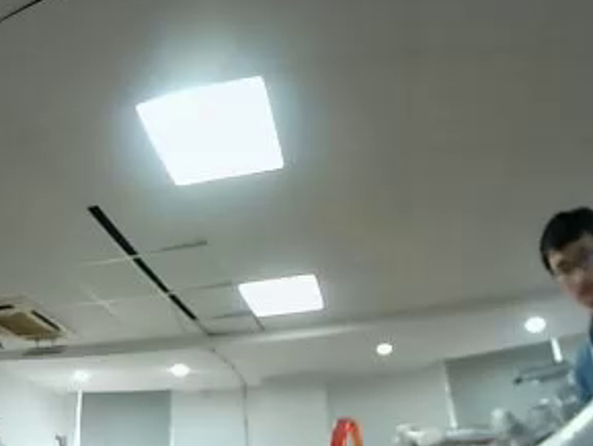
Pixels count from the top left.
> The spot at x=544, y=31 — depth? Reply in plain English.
About 1.55 m.
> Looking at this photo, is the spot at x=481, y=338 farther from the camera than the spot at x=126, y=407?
no
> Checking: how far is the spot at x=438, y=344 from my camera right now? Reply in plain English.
The depth is 4.61 m.
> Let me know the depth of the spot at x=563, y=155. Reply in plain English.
It's about 2.25 m away.
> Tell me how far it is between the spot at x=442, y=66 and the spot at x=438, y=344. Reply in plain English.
I get 3.65 m.
